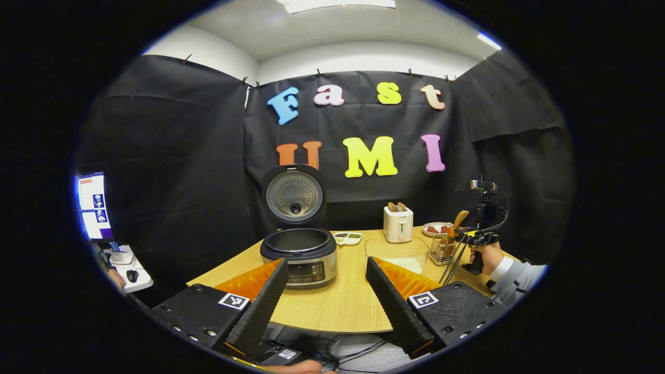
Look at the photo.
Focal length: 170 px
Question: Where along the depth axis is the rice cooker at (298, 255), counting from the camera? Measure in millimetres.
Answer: 371 mm

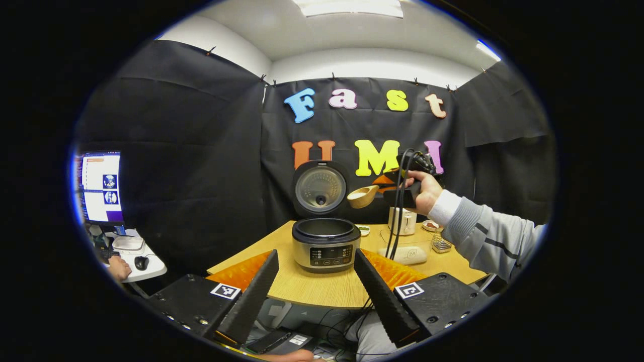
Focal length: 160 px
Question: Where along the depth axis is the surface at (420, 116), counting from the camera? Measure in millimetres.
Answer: 997 mm

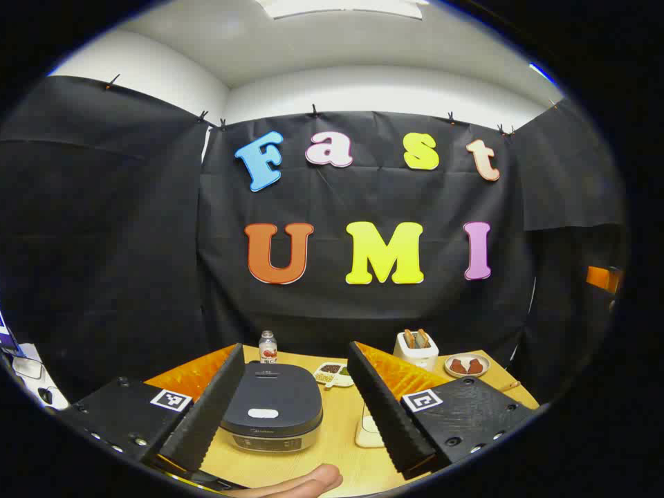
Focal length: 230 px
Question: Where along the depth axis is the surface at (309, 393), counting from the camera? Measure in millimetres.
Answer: 339 mm

